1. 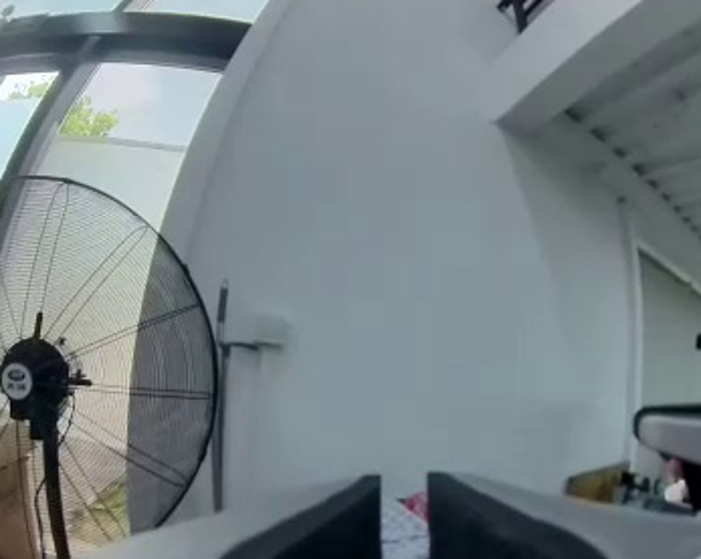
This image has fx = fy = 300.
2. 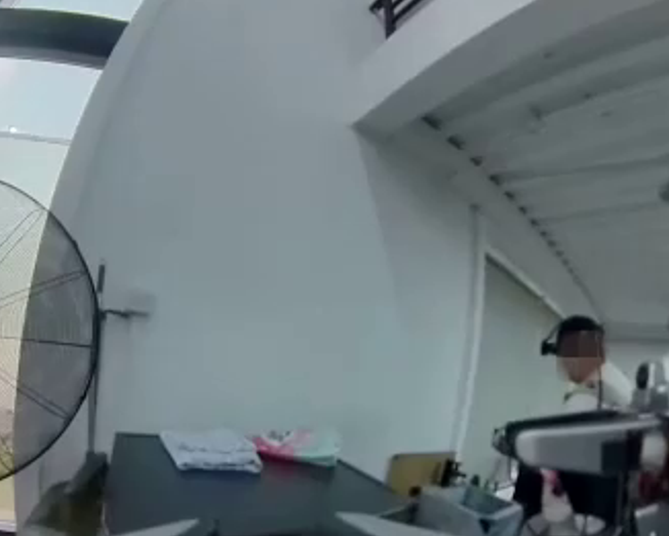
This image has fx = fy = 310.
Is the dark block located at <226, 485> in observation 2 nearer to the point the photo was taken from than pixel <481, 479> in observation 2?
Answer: Yes
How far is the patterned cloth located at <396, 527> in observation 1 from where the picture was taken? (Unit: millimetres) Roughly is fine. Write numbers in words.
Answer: Four hundred eight millimetres
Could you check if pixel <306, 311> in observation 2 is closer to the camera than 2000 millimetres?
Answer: Yes
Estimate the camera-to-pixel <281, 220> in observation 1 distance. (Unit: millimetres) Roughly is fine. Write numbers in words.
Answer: Nine hundred twenty millimetres
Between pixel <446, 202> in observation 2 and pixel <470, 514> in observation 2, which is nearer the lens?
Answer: Pixel <470, 514> in observation 2
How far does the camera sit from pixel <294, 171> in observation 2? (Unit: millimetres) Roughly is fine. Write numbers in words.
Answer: One thousand three hundred seventy-four millimetres
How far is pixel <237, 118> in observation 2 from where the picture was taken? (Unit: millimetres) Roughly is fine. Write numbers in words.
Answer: One thousand two hundred sixty-one millimetres
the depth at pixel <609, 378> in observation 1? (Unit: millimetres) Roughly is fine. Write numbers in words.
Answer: One thousand two hundred one millimetres
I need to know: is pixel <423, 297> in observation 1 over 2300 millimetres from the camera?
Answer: No
